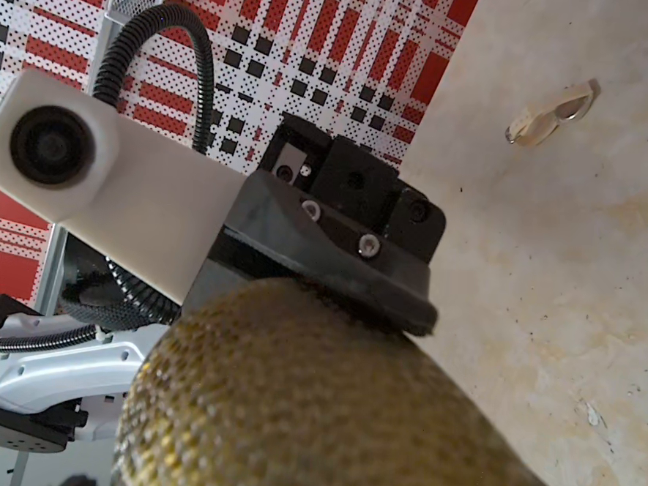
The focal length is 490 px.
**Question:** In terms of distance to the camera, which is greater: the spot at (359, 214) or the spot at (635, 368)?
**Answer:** The spot at (635, 368).

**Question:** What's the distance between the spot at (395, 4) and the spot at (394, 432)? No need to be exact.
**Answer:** Roughly 718 millimetres.

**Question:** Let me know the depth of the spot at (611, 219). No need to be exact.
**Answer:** Roughly 414 millimetres.

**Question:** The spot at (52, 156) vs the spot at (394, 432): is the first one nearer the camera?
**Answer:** No.

